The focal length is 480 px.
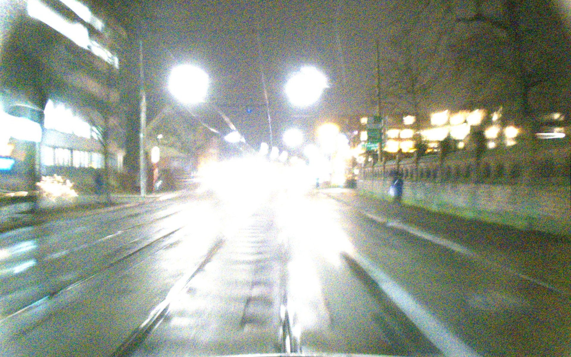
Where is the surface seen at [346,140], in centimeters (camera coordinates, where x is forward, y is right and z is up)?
(6769, 792, 467)

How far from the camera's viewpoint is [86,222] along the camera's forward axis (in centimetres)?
1733

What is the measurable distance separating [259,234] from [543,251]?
22.7ft

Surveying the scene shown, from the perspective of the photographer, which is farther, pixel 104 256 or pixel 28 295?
pixel 104 256

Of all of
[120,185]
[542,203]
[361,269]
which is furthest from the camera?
[120,185]

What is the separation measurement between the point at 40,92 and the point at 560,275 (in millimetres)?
17394

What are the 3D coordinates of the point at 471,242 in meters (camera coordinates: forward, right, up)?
(11.22, 4.23, -1.50)

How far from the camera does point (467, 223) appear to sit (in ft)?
49.1

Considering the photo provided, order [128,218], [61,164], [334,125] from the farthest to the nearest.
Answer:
[334,125] → [61,164] → [128,218]

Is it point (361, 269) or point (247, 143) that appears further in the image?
point (247, 143)

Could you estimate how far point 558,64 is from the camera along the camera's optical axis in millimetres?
21318

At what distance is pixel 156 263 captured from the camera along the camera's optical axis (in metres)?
8.62

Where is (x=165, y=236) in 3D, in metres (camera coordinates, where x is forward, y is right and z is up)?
(12.84, -3.34, -1.55)

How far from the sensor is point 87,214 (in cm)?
2106

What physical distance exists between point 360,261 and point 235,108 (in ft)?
89.8

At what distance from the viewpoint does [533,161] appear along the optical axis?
12.6 meters

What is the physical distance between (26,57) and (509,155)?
16.0 m

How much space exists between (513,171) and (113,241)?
36.5 ft

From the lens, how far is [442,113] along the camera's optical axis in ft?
97.7

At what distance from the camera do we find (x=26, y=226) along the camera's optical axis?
52.0 feet

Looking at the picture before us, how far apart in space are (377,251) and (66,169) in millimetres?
36307

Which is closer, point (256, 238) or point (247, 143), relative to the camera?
point (256, 238)

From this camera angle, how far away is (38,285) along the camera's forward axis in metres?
6.87
